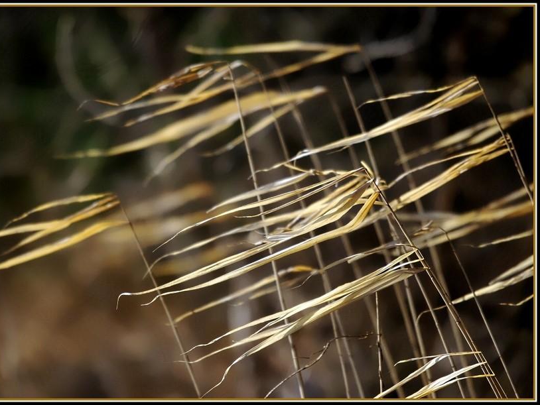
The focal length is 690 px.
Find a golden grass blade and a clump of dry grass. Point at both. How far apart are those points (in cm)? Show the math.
Golden grass blade: at (203, 122), depth ~ 46.6 cm
Clump of dry grass: at (318, 231), depth ~ 48.5 cm
Offset across the image ~ 11.0 cm
Depth offset = 48.5 - 46.6 = 1.9 cm
Total distance = sqrt(offset across the image**2 + depth offset**2) = sqrt(11.0**2 + 1.9**2) = 11.2 cm
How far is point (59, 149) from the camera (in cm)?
52.3
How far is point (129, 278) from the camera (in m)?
0.55
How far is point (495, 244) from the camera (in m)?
0.50
